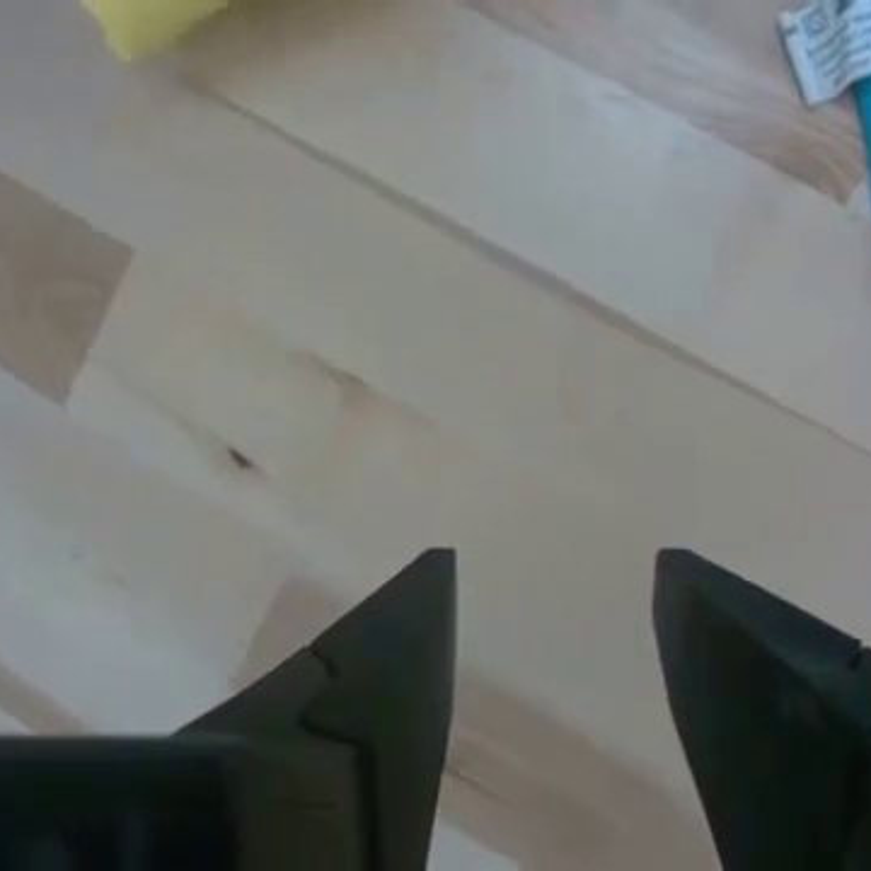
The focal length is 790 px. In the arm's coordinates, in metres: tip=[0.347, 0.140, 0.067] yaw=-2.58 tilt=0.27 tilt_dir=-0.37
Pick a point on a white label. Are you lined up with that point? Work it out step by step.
White label: pixel (857, 49)
Spot straight below the gripper: (584, 471)
Error right in the picture: about 0.055 m
Error up in the picture: about 0.091 m
Picture right, in the arm's axes = (cos(yaw), sin(yaw)) = (cos(-2.58), sin(-2.58)) = (-0.846, -0.533)
Picture up, in the arm's axes = (-sin(yaw), cos(yaw)) = (0.533, -0.846)
Move = error right * picture right + error up * picture up = 0.055 * (-0.846, -0.533) + 0.091 * (0.533, -0.846) = (0.002, -0.106) m
New position = tip + move = (0.347, 0.140) + (0.002, -0.106) = (0.349, 0.034) m
Distance to move = sqrt(0.002^2 + (-0.106)^2) = 0.106 m
Lined up (within 0.02 m)? 0.106 >= 0.02, so no
